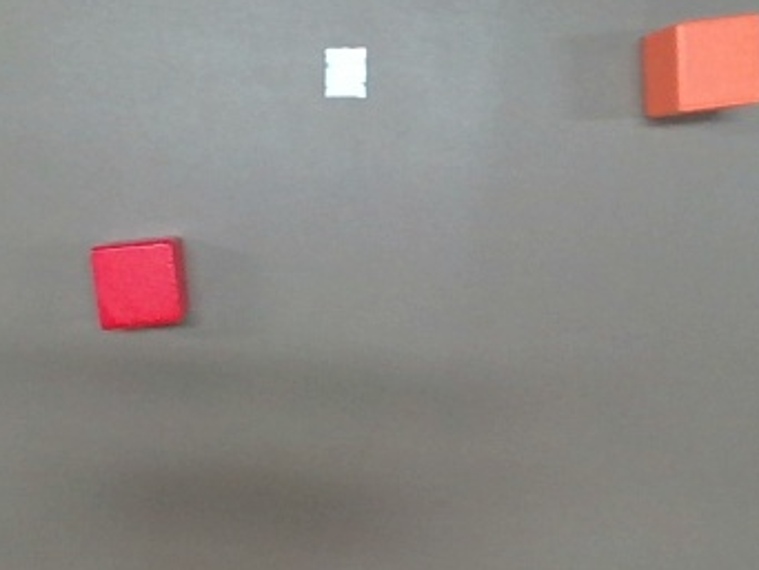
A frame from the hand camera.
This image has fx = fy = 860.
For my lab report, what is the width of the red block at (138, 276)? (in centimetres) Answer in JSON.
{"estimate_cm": 5.1}
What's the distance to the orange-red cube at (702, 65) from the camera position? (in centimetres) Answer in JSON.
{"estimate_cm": 48.7}
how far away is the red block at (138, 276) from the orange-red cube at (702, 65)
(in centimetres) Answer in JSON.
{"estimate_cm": 34.6}
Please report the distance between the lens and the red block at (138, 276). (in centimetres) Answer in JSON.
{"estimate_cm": 50.9}
